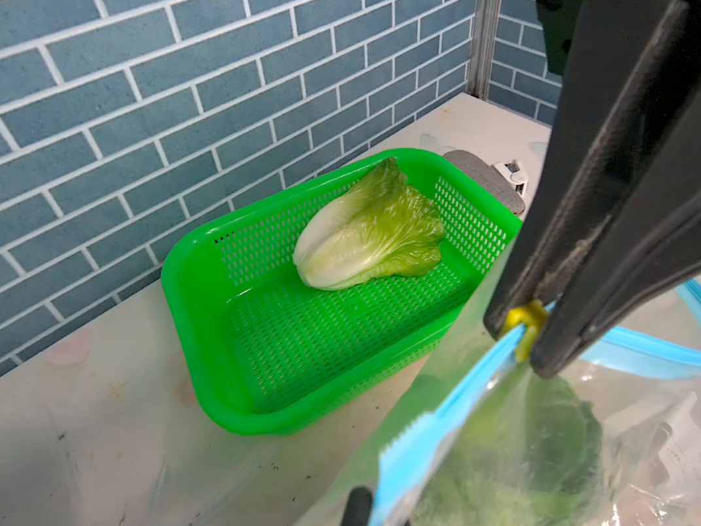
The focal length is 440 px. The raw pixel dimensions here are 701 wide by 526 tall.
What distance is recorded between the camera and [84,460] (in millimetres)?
465

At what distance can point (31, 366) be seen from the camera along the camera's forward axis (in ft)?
1.780

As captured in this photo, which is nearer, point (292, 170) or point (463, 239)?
point (463, 239)

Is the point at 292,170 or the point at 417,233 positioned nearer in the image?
the point at 417,233

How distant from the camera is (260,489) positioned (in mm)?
429

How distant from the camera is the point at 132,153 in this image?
52.1 cm

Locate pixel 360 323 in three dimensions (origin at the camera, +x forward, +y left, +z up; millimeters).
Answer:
(531, -15, -68)

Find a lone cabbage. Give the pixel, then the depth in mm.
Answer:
(370, 233), 513 mm

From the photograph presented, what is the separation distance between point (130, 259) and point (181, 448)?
24.5cm

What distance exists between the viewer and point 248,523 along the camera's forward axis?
1.354 ft

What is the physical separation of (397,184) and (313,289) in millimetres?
164

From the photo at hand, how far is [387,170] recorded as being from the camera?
54.4 cm

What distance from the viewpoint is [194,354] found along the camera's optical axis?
0.417 metres

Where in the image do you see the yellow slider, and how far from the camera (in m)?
(524,319), 0.108 m

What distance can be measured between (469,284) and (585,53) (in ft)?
1.559

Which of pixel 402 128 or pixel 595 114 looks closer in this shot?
pixel 595 114

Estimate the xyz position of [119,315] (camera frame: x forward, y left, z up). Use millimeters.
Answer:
(578, 288, -61)

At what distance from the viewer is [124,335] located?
557 mm

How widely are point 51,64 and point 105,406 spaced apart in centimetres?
33.0
